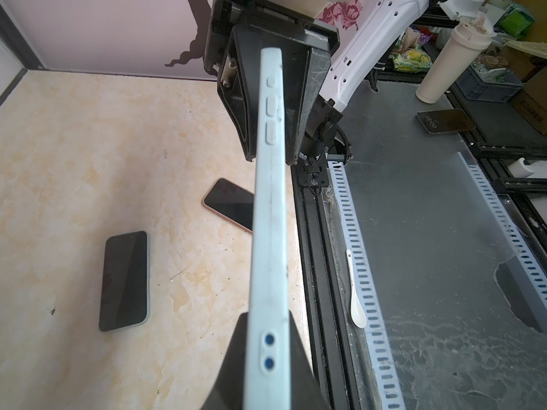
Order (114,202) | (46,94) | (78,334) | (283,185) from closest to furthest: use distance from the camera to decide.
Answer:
(283,185), (78,334), (114,202), (46,94)

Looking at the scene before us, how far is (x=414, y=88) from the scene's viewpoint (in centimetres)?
77.1

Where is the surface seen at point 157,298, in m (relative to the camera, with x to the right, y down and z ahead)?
(-0.196, 0.147, 0.381)

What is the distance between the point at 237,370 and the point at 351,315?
0.40m

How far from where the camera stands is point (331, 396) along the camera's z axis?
1.185 ft

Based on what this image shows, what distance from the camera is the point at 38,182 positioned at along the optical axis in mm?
441

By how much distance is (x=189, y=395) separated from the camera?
0.33m

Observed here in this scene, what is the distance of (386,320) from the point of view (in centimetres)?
41.8

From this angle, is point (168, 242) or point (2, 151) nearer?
point (168, 242)

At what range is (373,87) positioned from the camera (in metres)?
0.73

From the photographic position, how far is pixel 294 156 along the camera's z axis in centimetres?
18.4

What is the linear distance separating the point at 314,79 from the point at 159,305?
1.272 ft

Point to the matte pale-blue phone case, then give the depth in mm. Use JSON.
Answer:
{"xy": [270, 230], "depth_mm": 71}

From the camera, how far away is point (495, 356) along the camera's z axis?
418mm

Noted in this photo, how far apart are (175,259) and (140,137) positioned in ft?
1.00

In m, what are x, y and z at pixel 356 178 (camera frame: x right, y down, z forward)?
(0.196, -0.060, 0.558)

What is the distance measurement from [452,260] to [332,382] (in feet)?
1.10

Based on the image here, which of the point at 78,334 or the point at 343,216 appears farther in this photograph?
the point at 343,216
